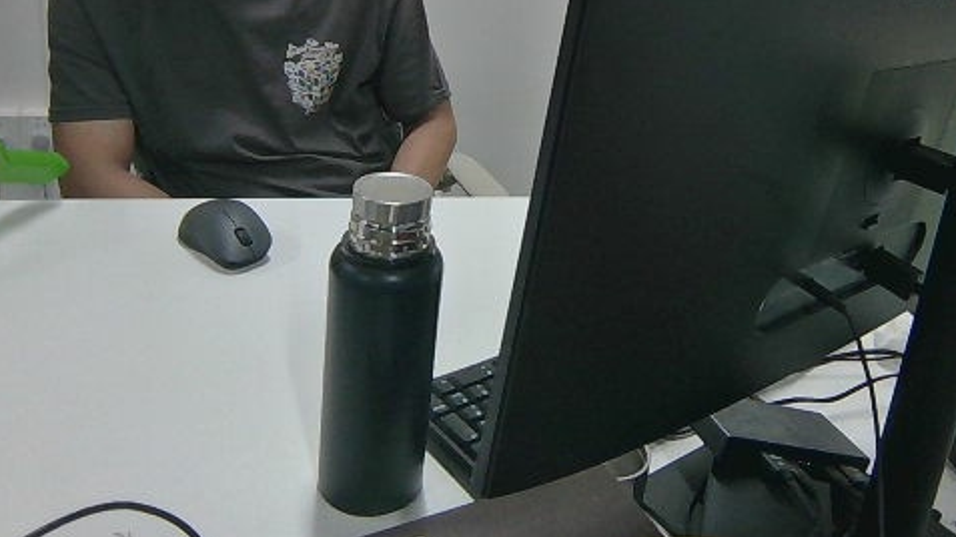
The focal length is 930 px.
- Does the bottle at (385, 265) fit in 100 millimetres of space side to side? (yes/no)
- Yes
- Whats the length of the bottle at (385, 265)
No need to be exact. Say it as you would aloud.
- Two hundred thirty millimetres
